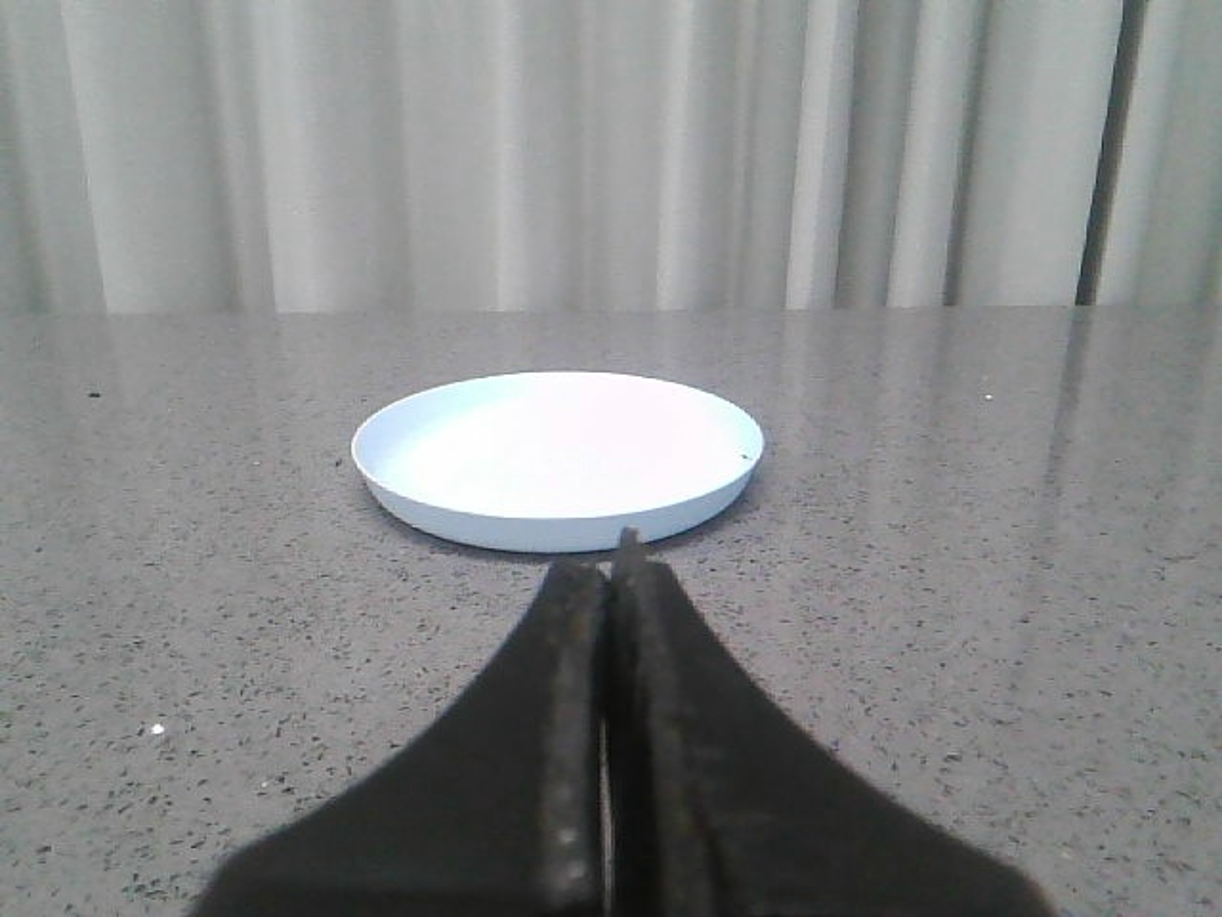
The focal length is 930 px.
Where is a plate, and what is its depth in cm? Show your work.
Location: (541, 463)
Edges: (360, 470), (761, 453)
Apparent size = √((761 − 360)² + (470 − 453)²) = 401 px
Physical size ≈ 17.5 cm
Distance = focal length × physical size ÷ apparent size = 930 × 17.5 ÷ 401 = 40.6 cm
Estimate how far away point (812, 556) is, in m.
0.357
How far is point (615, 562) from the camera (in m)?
0.133
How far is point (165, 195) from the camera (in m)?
0.697
